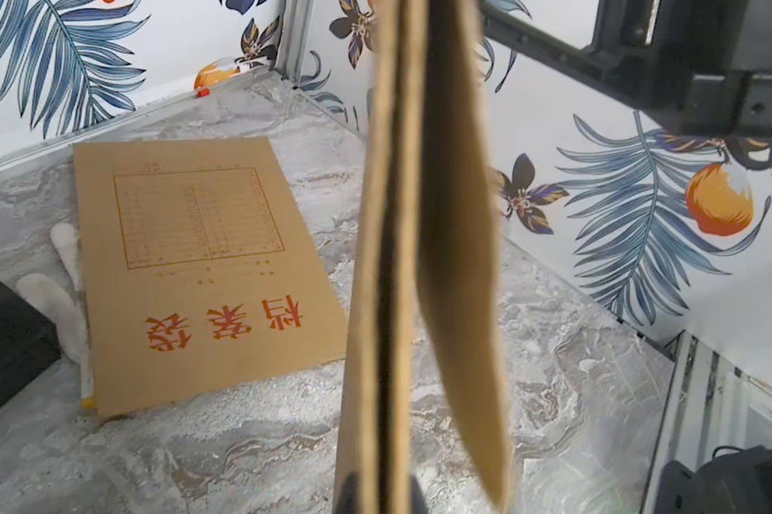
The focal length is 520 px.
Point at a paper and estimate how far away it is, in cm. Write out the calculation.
Location: (212, 304)
Opposite edges: (85, 281), (320, 260)
Apparent span = √((320 - 85)² + (281 - 260)²) = 236 px
Physical span ≈ 23.3 cm
Distance = focal length · physical span / apparent span = 520 · 23.3 / 236 = 51.3 cm
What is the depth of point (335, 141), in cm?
77.7
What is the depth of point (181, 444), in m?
0.43
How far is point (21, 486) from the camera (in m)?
0.38
